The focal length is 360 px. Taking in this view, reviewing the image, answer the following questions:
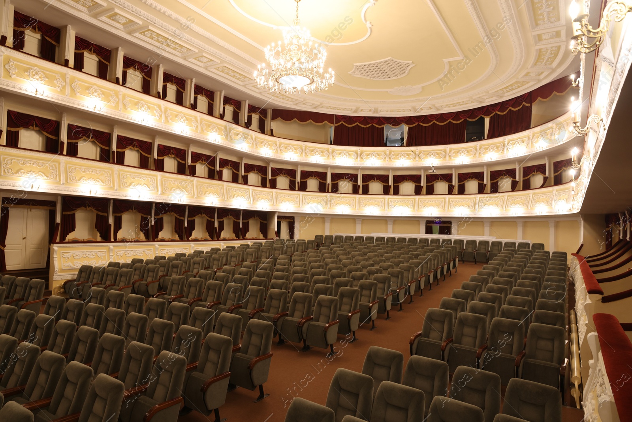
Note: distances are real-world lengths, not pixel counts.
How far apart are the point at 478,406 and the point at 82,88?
415 inches

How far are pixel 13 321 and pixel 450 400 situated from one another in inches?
197

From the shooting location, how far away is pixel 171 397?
2797mm

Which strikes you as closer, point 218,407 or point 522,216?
point 218,407

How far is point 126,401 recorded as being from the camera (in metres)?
2.88

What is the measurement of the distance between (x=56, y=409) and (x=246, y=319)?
2.41 meters

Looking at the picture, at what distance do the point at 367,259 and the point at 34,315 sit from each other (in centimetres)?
631

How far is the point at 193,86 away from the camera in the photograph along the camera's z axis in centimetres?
1262

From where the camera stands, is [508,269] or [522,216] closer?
[508,269]

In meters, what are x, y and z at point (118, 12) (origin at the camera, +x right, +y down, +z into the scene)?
(-4.85, -4.86, 8.79)

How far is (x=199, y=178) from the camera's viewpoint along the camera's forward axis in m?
11.8

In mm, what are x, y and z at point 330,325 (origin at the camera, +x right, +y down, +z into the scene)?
(174, 1414, 4434)

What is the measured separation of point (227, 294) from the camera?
5.48 meters

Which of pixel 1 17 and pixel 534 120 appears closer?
pixel 1 17

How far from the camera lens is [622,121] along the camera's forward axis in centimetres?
263

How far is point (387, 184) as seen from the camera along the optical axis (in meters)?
17.3

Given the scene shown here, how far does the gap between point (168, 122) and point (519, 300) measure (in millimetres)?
10482

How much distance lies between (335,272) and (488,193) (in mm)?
10233

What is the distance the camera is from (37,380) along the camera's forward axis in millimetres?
3086

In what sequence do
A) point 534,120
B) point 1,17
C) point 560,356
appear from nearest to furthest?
point 560,356 < point 1,17 < point 534,120

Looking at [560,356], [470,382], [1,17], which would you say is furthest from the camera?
[1,17]

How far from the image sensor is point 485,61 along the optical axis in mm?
11234

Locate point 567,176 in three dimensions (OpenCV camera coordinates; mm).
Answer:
(9035, -1223, 12883)
